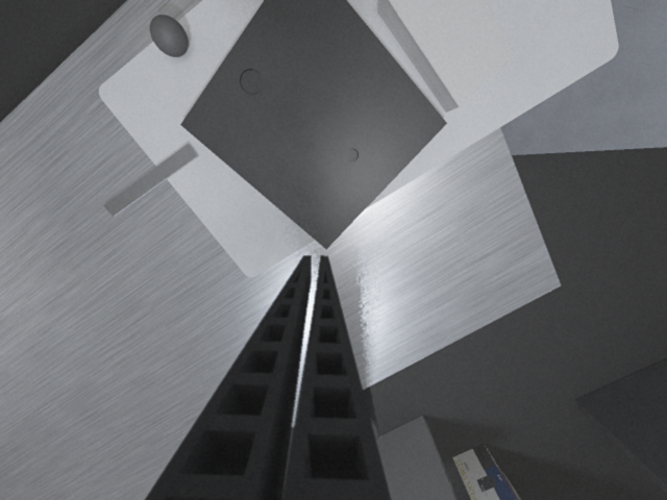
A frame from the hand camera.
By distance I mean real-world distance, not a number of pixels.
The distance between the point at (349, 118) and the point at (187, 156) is 6.7 in.
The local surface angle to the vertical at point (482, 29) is 90 deg.
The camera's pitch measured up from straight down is 19 deg.
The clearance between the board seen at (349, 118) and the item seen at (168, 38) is 1.1 in.
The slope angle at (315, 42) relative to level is 0 deg.
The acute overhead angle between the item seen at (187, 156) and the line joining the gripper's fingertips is 32 deg.
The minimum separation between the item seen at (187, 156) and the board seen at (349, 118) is 0.4 in.
